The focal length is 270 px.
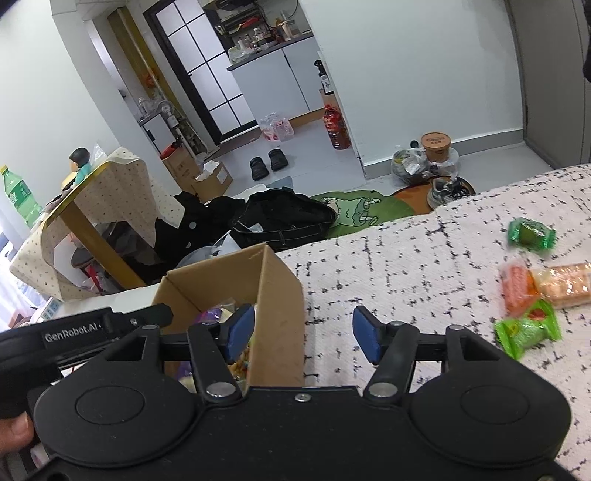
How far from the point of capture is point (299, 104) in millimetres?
2193

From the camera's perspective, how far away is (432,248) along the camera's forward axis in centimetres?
30.3

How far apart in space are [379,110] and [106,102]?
148.1cm

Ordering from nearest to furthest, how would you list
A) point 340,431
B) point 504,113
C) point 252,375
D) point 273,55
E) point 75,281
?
point 340,431
point 252,375
point 504,113
point 75,281
point 273,55

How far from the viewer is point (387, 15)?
2.624 ft

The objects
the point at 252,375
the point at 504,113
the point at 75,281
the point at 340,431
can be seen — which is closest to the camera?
the point at 340,431

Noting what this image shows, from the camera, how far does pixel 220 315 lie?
32.9 centimetres

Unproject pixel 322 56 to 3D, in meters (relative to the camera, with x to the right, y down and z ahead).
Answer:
(0.087, -0.846, 1.045)

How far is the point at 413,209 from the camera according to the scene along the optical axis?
1038 mm

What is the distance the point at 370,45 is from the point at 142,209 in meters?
1.173

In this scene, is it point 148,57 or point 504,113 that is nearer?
point 504,113

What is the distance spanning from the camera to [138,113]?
2.188 m

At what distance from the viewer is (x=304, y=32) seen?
1935 millimetres

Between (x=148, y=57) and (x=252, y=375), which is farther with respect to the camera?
(x=148, y=57)

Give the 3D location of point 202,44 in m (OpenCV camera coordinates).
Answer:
(-1.054, -2.076, 2.196)

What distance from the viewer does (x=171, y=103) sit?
2489mm

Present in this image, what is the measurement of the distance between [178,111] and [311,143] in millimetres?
1758

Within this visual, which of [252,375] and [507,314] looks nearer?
[252,375]

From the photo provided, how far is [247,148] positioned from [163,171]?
3.487ft

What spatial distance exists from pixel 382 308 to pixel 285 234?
0.704 m

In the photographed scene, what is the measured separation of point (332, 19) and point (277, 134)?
1333mm

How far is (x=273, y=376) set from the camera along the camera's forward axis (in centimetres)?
20.3

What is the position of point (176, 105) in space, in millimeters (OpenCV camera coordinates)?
(-1409, -1535, 2556)
